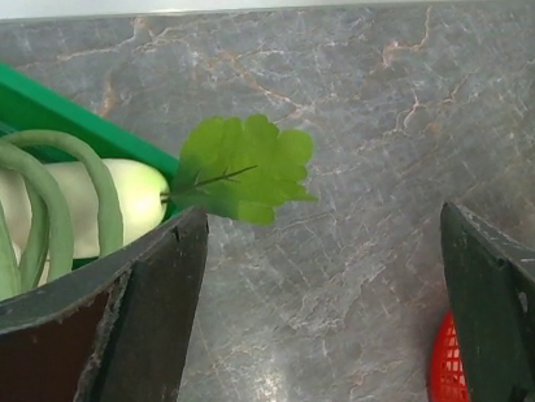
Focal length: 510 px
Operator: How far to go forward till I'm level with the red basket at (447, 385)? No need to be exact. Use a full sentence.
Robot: Along the tool axis, the red basket at (447, 385) sits beyond the tool tip by 3 cm.
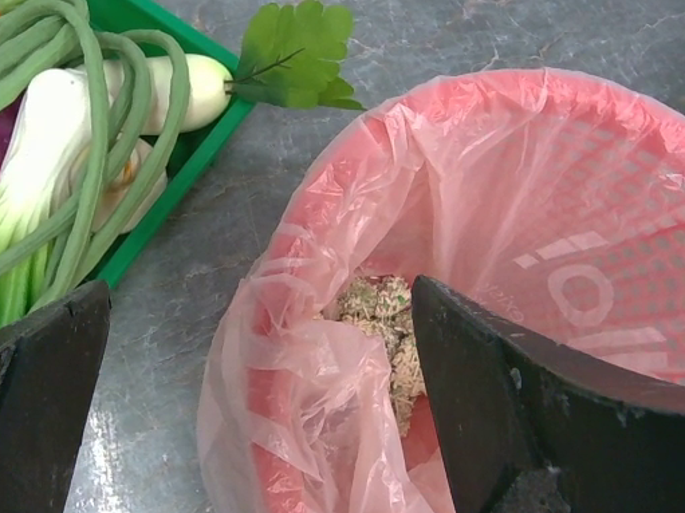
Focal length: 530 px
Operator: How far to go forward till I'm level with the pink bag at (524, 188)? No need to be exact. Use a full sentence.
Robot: Along the tool axis, the pink bag at (524, 188) sits beyond the tool tip by 10 cm.
